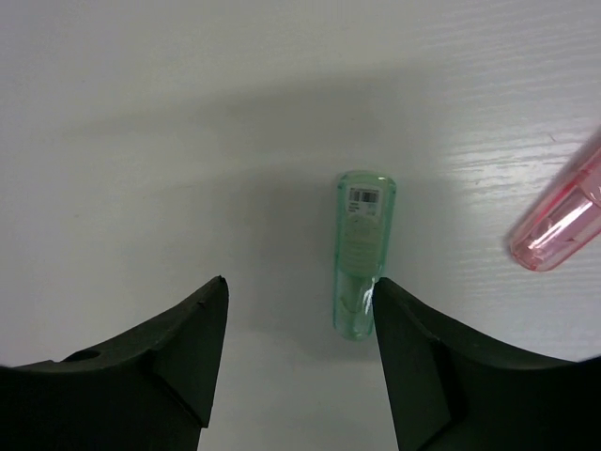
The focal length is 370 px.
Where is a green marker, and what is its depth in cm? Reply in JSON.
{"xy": [366, 193], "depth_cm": 16.9}
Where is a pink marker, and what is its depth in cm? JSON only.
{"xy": [564, 221], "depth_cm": 15.3}
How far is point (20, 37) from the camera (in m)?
0.219
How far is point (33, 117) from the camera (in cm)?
22.8
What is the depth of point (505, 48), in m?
0.154
